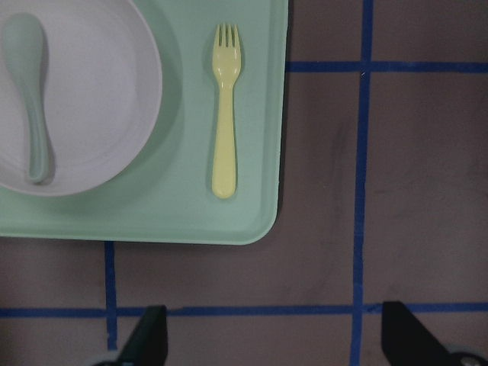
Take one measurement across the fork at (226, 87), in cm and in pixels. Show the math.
True span: about 16.0 cm
Edges: (225, 197), (227, 24)
Span in the image = sqrt((227 - 225)^2 + (197 - 24)^2) = 173 px
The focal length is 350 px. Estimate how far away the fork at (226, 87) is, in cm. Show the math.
Distance from the camera = focal length * true span / span in the image = 350 * 16.0 / 173 = 32.4 cm
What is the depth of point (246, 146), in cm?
33.6
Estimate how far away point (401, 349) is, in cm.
12.8
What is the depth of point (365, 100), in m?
0.336
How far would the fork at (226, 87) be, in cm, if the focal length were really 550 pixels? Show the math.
Distance from the camera = focal length * true span / span in the image = 550 * 16.0 / 173 = 50.9 cm
